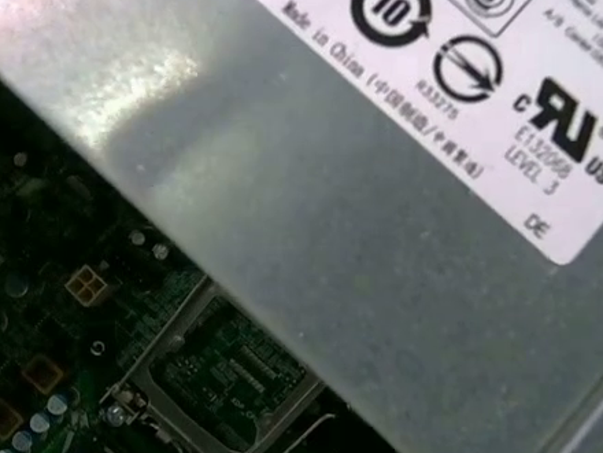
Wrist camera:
pixel (x=195, y=343) camera depth = 0.184 m
range to pixel (x=444, y=302) = 0.043 m
measured depth of the grey labelled power supply seen at (x=439, y=223) = 0.044 m
pixel (x=97, y=435) depth value = 0.179 m
estimated depth of pixel (x=577, y=378) = 0.043 m
distance from camera to pixel (x=111, y=298) = 0.184 m
